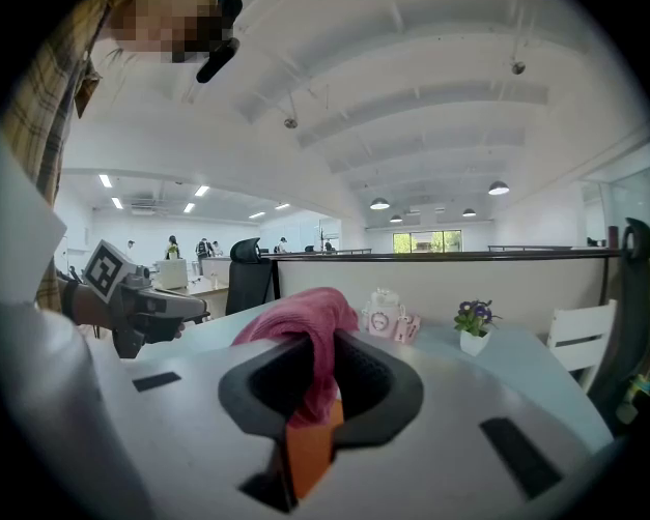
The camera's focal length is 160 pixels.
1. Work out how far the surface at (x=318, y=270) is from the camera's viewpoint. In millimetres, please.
824 millimetres.
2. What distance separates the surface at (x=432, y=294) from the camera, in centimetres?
Somewhere near 52.5 centimetres.
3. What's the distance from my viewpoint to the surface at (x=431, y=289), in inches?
20.7 inches.
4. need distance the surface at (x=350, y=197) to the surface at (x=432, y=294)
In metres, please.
The distance is about 5.627 metres.
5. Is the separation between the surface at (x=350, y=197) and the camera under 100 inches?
nope
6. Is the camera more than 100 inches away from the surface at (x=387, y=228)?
yep
